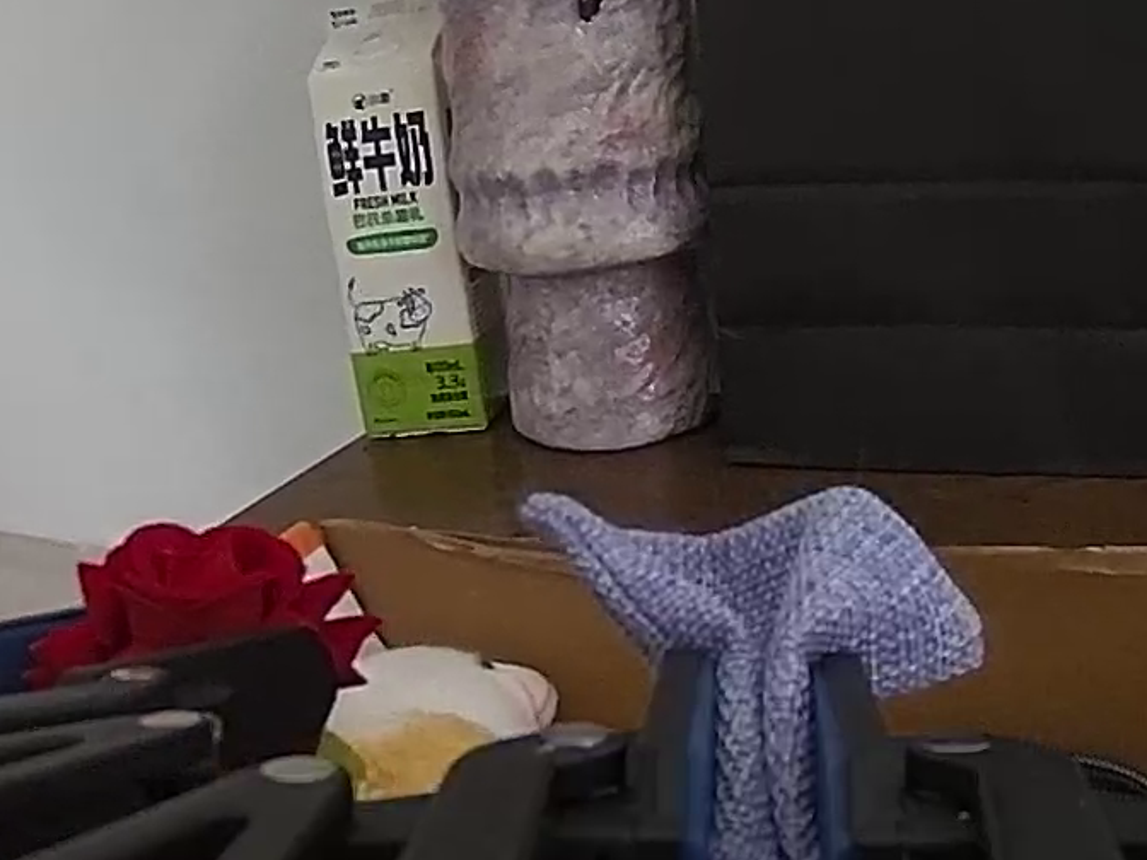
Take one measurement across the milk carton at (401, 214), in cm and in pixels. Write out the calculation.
Real size: about 22.9 cm
Edges: (368, 6), (436, 431)
Apparent size = sqrt((436 - 368)^2 + (431 - 6)^2) = 430 px
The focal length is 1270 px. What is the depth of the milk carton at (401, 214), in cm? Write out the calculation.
Distance = focal length * real size / apparent size = 1270 * 22.9 / 430 = 67.6 cm
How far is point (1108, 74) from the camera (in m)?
0.484
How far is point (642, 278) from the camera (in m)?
0.601
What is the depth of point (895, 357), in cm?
54.7
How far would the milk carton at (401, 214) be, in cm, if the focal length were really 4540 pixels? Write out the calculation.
Distance = focal length * real size / apparent size = 4540 * 22.9 / 430 = 241.8 cm
